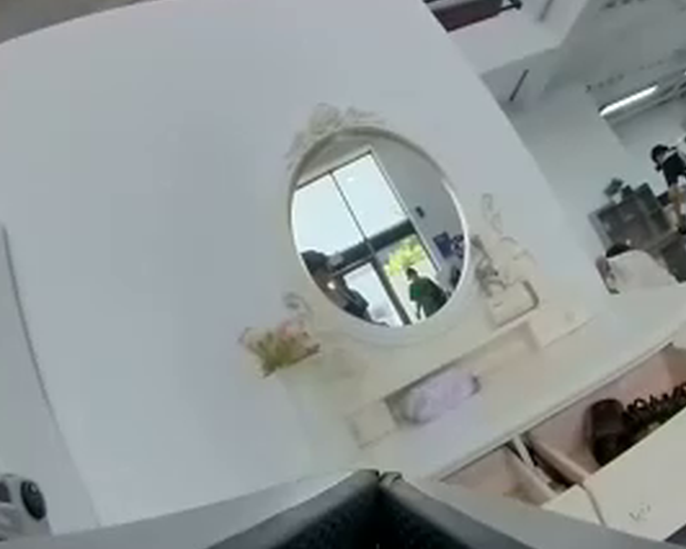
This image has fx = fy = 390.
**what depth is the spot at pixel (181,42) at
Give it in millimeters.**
Roughly 1185 mm from the viewpoint.

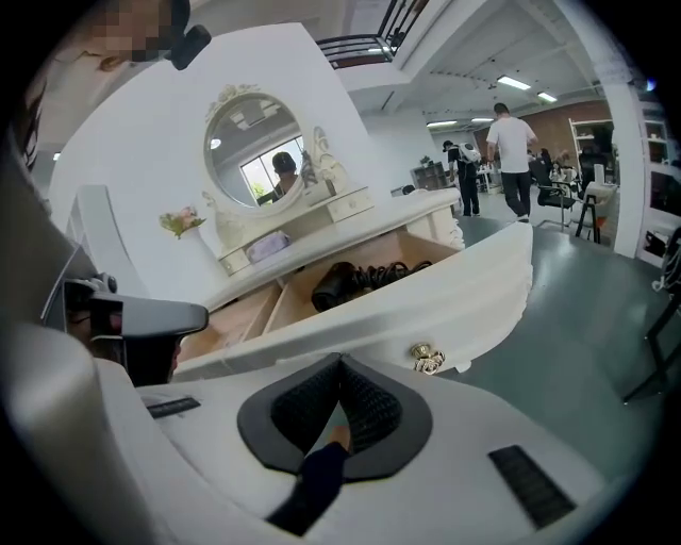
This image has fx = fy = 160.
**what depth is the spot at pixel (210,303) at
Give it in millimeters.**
Roughly 334 mm from the viewpoint.

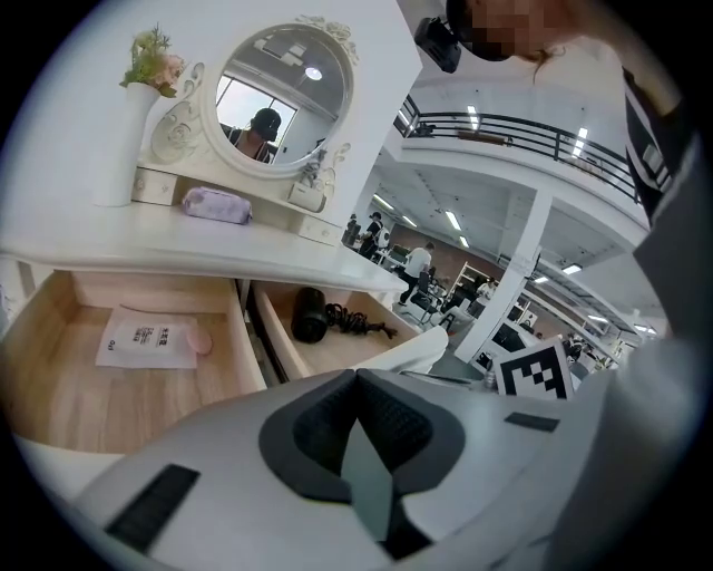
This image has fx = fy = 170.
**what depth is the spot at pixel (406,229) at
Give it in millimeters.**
Roughly 5211 mm from the viewpoint.

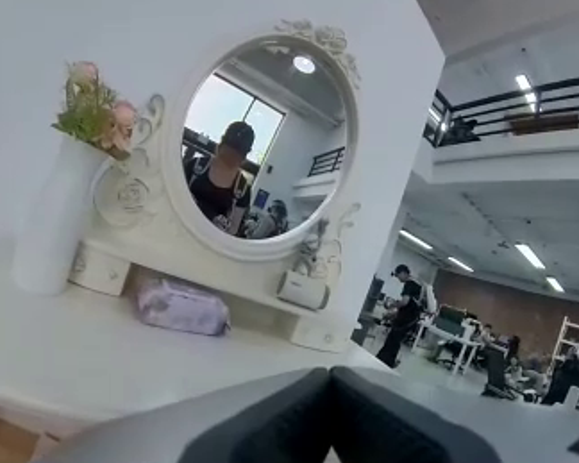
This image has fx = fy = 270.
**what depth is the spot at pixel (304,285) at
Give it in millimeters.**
Roughly 611 mm from the viewpoint.

